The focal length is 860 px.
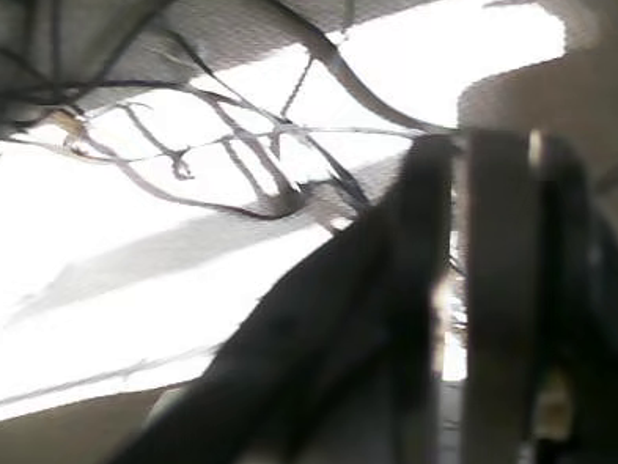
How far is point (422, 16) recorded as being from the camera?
2.488ft

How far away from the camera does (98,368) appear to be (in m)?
0.99

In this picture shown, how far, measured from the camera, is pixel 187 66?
0.84 m

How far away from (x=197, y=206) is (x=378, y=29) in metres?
0.26

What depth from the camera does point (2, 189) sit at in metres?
0.91

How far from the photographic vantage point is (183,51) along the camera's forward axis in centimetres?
83.2

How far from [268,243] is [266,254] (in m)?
0.01

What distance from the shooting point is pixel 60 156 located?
902 millimetres

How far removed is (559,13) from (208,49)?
32.2 cm

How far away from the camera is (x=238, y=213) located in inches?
34.60

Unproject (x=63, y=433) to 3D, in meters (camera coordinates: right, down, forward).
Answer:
(-0.275, 0.234, 1.051)

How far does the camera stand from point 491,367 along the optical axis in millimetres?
93

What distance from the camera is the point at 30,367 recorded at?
1.02 meters

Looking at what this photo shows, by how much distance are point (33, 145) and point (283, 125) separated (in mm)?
252

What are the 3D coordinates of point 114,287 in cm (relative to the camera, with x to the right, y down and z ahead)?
(-19.7, 5.9, 94.9)

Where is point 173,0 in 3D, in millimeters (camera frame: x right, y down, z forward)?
(-116, -209, 816)

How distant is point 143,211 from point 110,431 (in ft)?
0.93
